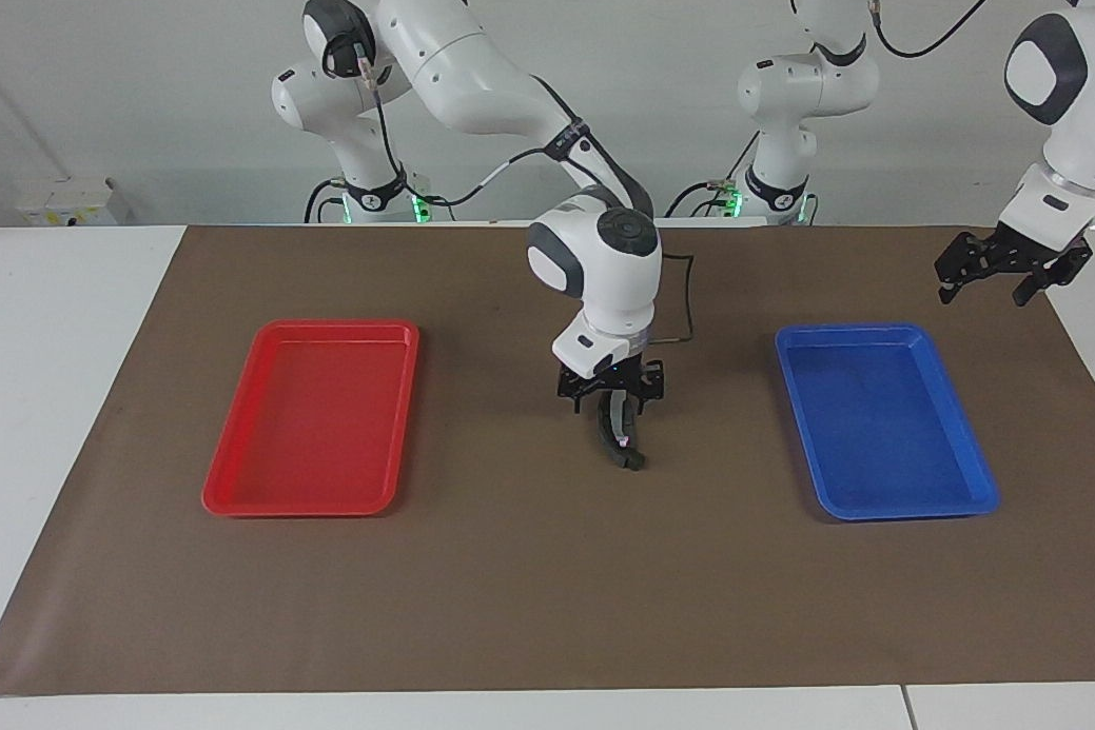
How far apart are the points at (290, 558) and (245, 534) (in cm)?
7.6
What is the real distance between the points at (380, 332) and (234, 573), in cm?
41.2
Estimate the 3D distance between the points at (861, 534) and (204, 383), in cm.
101.4
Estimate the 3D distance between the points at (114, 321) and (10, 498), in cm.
31.6
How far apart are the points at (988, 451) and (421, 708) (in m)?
0.88
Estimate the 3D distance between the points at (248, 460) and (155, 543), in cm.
15.1
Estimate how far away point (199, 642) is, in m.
0.81
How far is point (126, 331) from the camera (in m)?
1.08
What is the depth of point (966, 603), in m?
0.85
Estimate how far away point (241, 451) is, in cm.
95.1
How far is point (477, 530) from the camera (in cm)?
89.7
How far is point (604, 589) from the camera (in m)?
0.85
